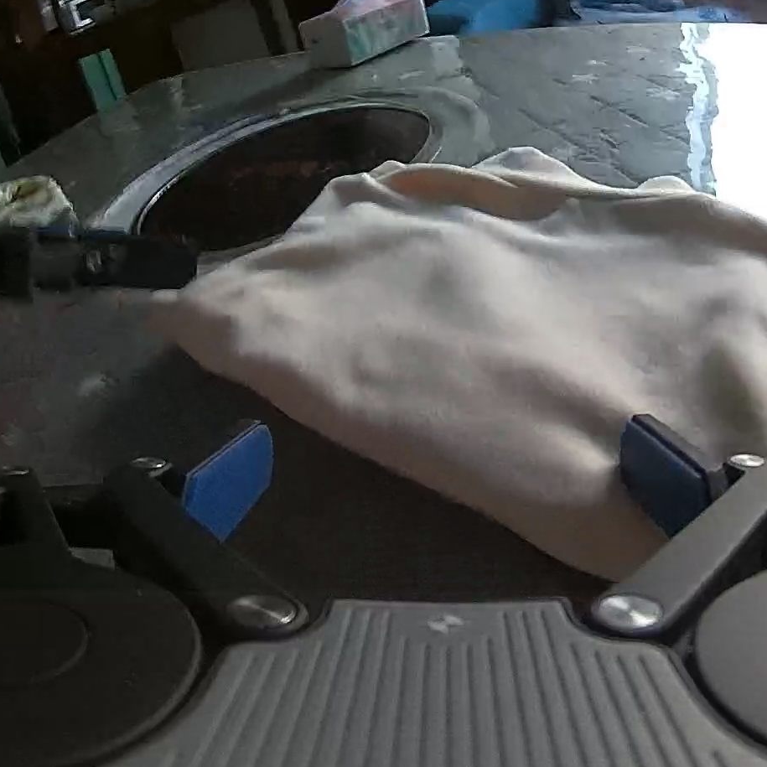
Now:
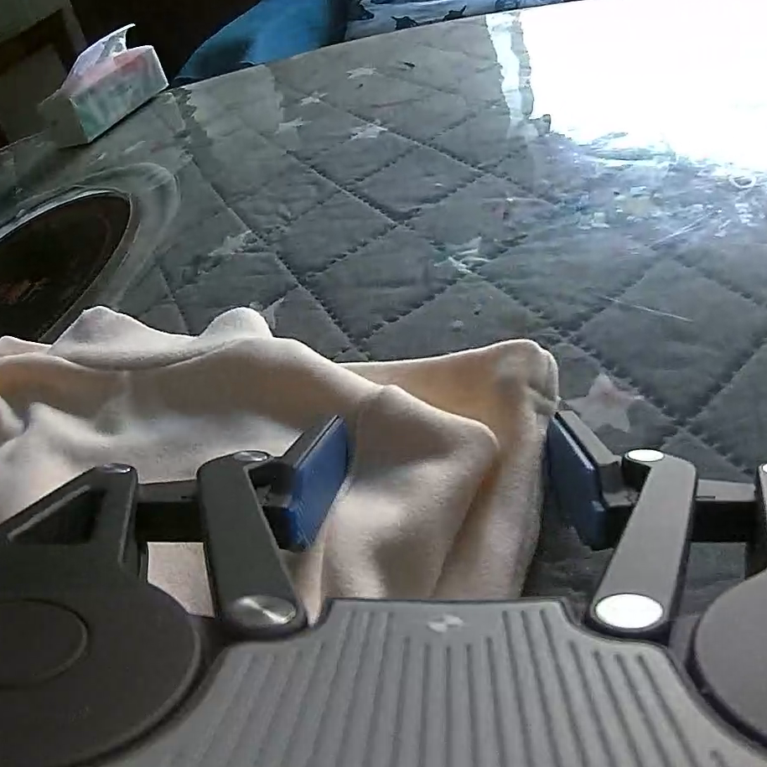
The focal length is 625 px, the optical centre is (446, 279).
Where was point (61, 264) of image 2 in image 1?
[357, 152]
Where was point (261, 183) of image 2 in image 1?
[573, 115]
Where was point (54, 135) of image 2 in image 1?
[312, 55]
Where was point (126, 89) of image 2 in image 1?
[393, 25]
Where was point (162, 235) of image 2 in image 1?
[479, 143]
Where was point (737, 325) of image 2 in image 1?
out of view
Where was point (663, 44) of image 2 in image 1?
out of view
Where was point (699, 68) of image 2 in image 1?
out of view
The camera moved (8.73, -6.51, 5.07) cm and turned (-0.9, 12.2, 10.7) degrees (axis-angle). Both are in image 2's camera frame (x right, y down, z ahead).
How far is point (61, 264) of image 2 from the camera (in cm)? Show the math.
Match in image 1: (357, 152)
Lens distortion: too large to triangulate
Estimated depth ≈ 36.0 cm
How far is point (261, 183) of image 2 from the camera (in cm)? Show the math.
Match in image 1: (573, 115)
Lens distortion: too large to triangulate
Estimated depth ≈ 35.9 cm
